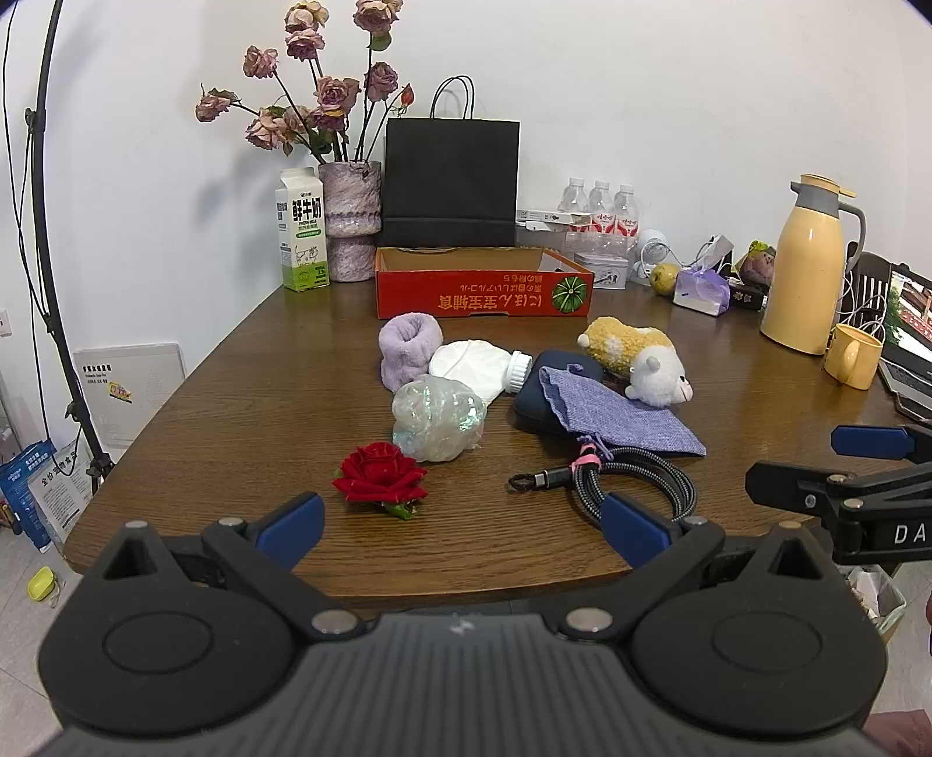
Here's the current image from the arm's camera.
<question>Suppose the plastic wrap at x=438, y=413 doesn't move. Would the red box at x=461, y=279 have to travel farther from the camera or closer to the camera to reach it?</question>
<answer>closer</answer>
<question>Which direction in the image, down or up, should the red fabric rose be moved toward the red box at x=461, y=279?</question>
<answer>up</answer>
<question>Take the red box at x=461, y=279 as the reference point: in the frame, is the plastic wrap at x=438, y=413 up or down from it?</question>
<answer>down</answer>
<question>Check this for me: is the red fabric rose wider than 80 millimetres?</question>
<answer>no</answer>
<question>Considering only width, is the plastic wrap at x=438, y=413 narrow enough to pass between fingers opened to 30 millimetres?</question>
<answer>no</answer>
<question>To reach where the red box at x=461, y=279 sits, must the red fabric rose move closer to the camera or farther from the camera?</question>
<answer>farther</answer>
